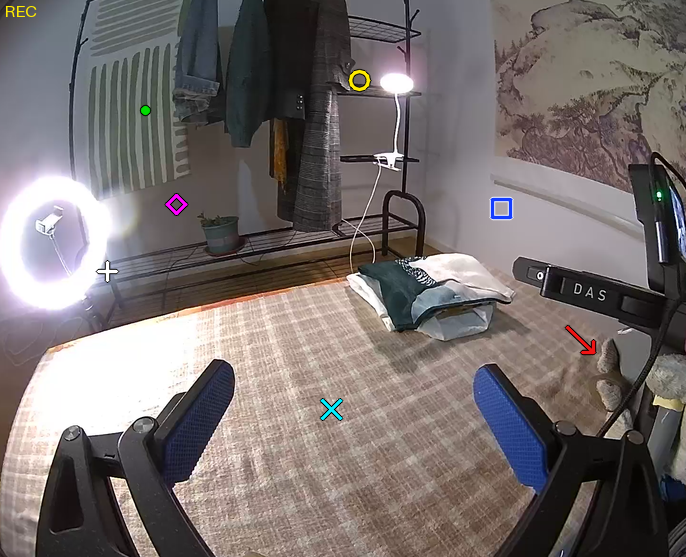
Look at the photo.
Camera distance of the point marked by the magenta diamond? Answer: about 125.2 cm
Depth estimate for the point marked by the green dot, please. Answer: about 71.4 cm
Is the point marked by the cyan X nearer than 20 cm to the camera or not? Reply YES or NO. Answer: NO
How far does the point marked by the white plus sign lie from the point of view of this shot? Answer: about 99.1 cm
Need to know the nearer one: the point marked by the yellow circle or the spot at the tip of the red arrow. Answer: the spot at the tip of the red arrow
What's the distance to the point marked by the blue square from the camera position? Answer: about 119.0 cm
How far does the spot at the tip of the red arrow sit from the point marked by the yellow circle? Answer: about 152.2 cm
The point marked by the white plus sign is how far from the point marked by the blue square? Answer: about 181.9 cm
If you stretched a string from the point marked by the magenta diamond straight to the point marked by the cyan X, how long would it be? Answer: about 133.6 cm
